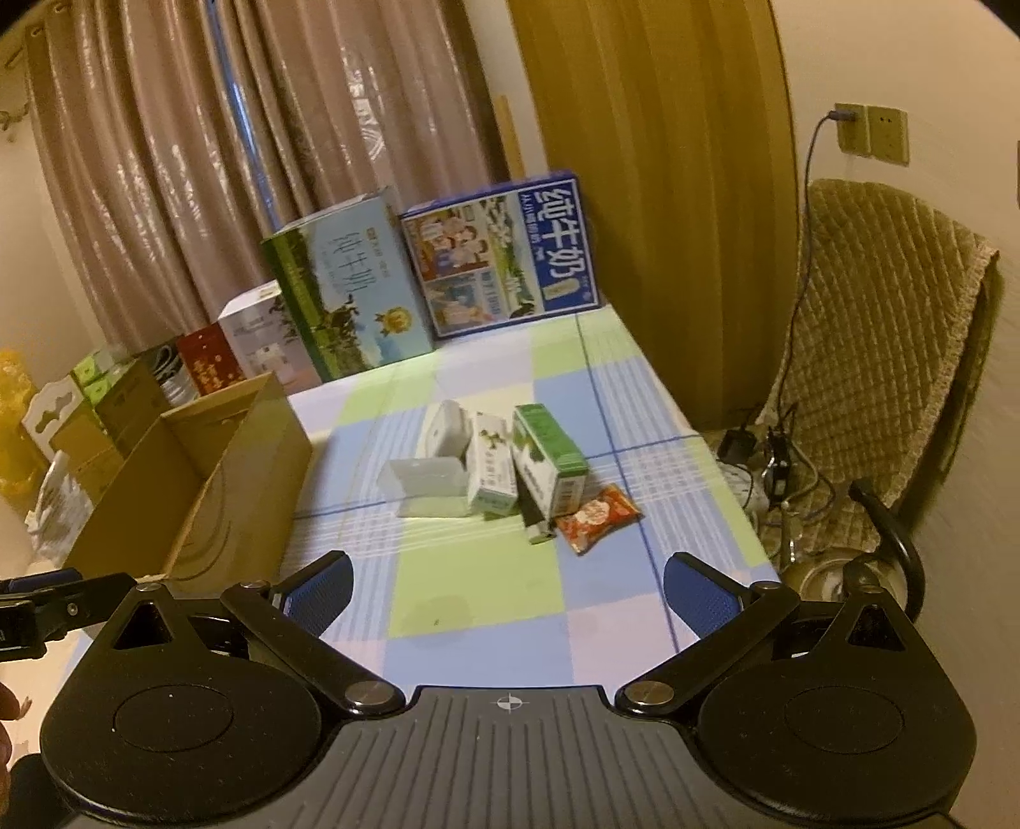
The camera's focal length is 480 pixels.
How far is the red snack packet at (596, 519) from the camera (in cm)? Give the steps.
Physical span ≈ 6.6 cm
Opposite edges: (566, 539), (629, 498)
Span in pixels = sqrt((629 - 566)^2 + (539 - 498)^2) = 75 px
Depth = focal length * physical span / span in pixels = 480 * 6.6 / 75 = 42.2 cm
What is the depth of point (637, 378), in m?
0.569
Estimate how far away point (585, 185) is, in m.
0.721
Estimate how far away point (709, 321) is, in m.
0.889
